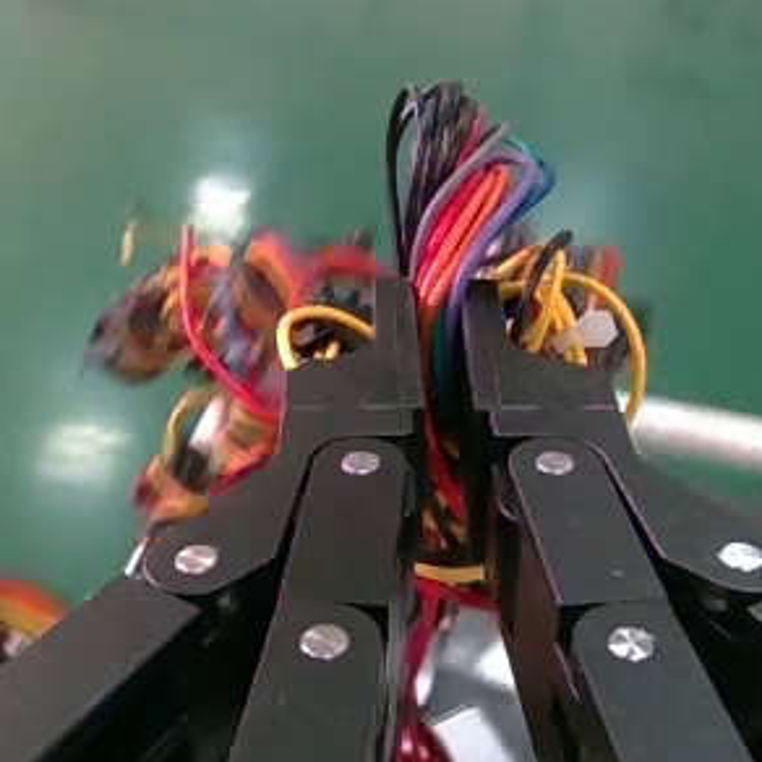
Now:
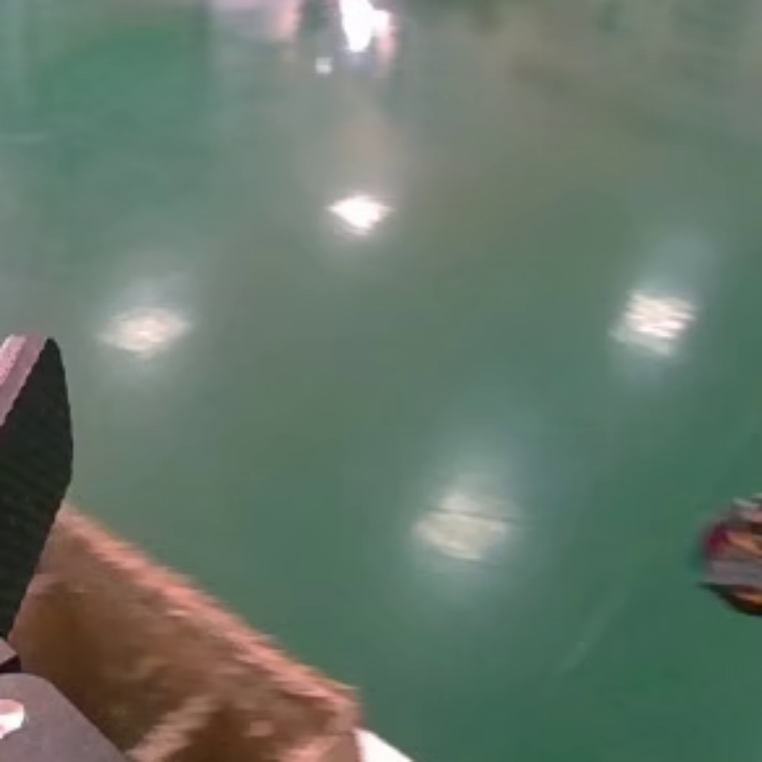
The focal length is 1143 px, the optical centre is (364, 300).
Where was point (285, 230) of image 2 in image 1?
out of view
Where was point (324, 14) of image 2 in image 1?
out of view
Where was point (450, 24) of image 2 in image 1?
out of view
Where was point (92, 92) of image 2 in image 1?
out of view
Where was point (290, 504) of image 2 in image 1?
out of view
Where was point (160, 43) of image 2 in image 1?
out of view
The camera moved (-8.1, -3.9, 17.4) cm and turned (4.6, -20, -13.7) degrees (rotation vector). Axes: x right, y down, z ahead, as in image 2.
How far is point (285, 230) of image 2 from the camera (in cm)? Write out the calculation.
Match in image 1: out of view, so can't triangulate
Depth: about 259.1 cm
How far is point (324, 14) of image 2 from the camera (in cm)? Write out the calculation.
Match in image 1: out of view, so can't triangulate
Depth: about 365.0 cm
